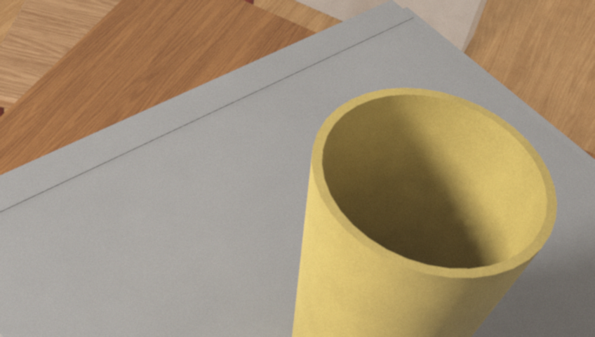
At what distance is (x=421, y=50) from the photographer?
0.495 meters

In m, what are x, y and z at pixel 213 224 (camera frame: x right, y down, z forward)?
(-0.033, 0.022, 0.402)

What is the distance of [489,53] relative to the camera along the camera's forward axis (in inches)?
111.44

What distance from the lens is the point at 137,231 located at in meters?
0.393

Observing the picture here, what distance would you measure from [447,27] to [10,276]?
239.3 cm

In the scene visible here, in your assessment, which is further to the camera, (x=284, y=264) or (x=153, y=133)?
(x=153, y=133)

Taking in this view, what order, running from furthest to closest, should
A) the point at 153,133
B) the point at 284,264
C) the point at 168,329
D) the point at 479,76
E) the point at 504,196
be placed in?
the point at 479,76
the point at 153,133
the point at 284,264
the point at 168,329
the point at 504,196

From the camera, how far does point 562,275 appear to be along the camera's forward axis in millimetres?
415

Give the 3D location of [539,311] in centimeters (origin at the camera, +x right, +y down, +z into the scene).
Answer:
(9.5, 5.6, 40.0)

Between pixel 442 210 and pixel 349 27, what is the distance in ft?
0.575

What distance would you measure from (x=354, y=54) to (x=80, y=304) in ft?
0.618

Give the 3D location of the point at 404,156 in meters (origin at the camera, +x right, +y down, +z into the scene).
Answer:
(0.035, -0.004, 0.334)

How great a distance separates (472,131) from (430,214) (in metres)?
0.039

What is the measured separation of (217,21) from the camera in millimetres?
1416

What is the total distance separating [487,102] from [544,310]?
0.116 metres

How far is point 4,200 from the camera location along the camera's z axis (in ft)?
1.284

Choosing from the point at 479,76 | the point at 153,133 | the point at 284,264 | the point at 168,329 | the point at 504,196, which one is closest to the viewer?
the point at 504,196

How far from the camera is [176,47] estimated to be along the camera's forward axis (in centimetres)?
136.6

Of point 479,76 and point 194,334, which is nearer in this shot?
point 194,334

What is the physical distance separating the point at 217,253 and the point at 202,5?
1.079 meters

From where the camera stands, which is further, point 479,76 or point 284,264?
point 479,76

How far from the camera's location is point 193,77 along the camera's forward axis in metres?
1.332

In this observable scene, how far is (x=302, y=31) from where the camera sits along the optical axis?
4.698ft
